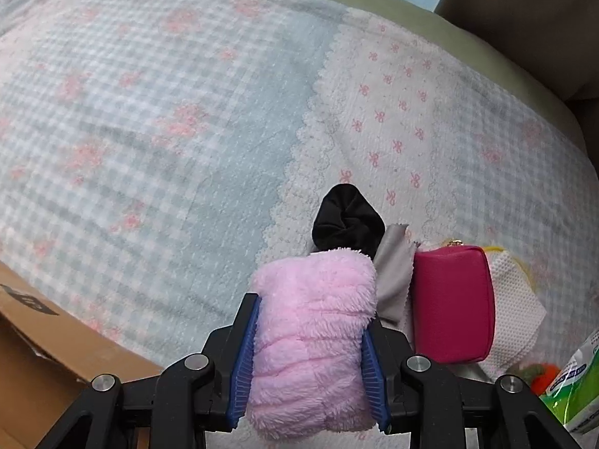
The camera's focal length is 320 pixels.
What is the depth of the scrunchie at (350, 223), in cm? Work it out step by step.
Physical size: about 5.7 cm
Edges: (316, 215), (384, 224)
Size in pixels = sqrt((384 - 316)^2 + (224 - 215)^2) = 69 px
Distance = focal length * physical size / size in pixels = 320 * 5.7 / 69 = 26.4 cm
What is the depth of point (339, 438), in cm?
22.6
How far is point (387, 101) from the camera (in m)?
0.336
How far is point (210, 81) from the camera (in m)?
0.304
